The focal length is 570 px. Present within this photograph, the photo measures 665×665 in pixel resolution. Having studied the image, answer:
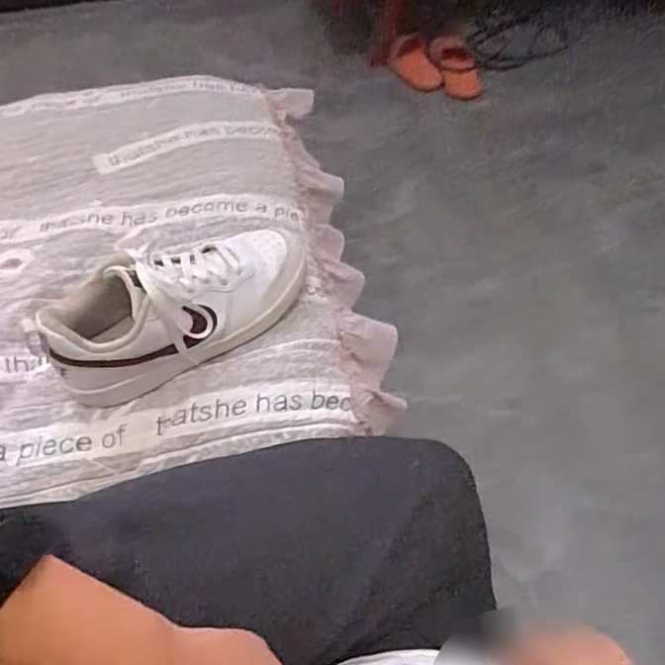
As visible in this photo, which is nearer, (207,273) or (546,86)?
(207,273)

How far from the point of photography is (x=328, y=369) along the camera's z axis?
541mm

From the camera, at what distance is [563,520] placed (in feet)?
2.91

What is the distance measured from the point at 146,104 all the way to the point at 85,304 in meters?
0.39

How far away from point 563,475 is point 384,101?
123.8 centimetres

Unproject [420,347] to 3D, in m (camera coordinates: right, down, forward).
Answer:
(0.164, 0.029, 1.072)

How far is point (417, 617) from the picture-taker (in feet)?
1.33

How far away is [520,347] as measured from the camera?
3.429 feet

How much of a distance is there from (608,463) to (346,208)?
2.370 ft

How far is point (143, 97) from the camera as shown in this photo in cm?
75.8

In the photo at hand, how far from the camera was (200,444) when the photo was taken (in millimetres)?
480

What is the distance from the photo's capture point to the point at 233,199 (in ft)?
2.12

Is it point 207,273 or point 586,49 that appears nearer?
point 207,273

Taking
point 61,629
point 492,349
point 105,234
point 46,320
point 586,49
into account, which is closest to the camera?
point 61,629

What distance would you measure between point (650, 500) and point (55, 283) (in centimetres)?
89.8

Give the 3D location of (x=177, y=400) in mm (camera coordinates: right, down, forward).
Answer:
(-134, 59, 498)

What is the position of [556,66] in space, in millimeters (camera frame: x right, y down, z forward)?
(531, -629, 1360)

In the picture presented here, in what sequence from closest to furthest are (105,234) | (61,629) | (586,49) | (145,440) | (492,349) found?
(61,629)
(145,440)
(105,234)
(492,349)
(586,49)

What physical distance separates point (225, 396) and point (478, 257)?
81.2 cm

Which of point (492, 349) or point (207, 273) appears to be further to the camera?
point (492, 349)

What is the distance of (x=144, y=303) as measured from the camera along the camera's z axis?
0.46 meters

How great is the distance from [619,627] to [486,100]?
46.68 inches

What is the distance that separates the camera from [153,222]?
627 millimetres
